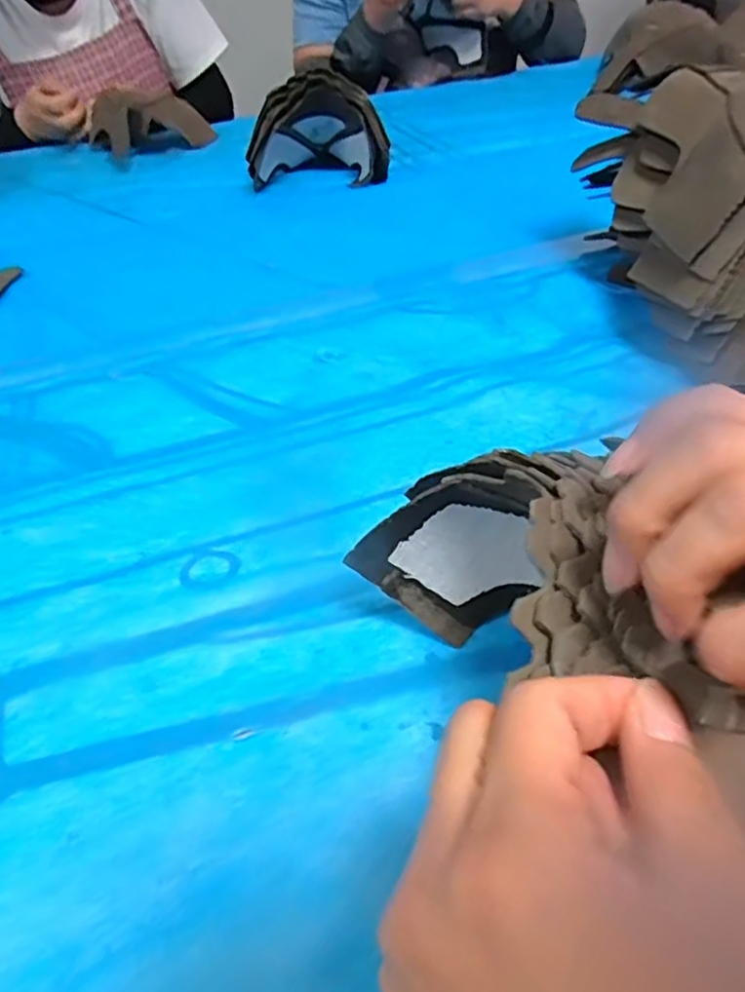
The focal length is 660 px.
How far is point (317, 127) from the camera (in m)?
0.663
